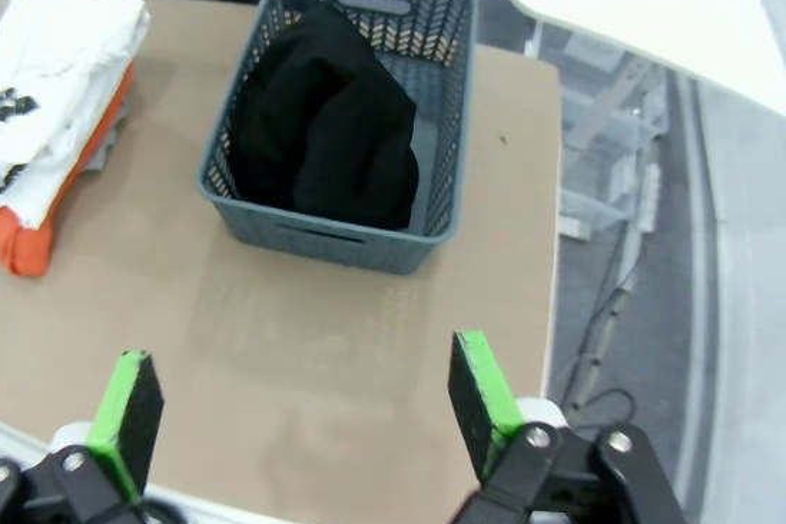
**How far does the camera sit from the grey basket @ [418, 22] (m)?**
0.572 meters.

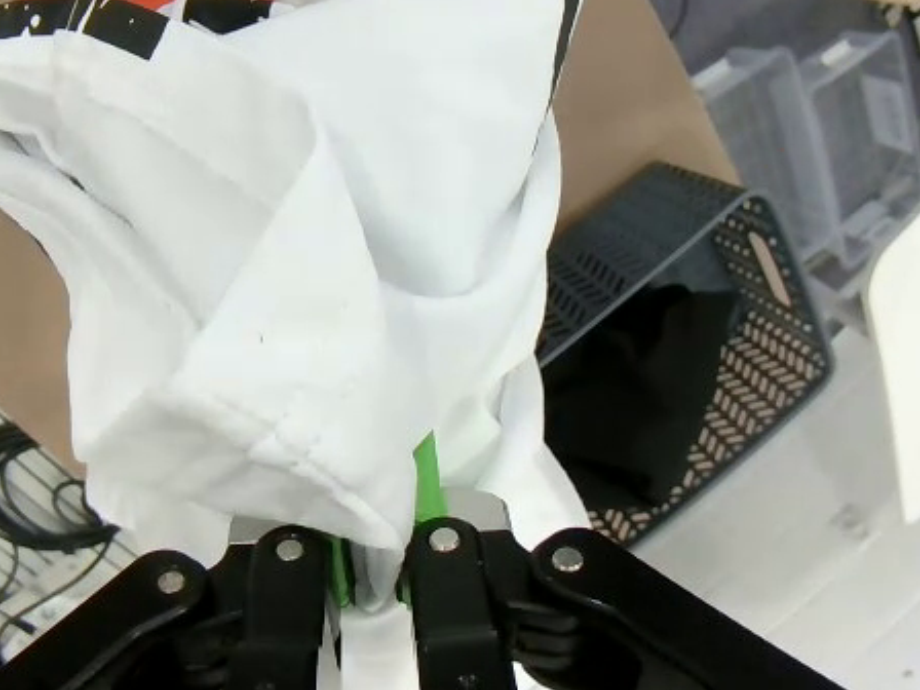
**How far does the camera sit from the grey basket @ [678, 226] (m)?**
0.495 meters.

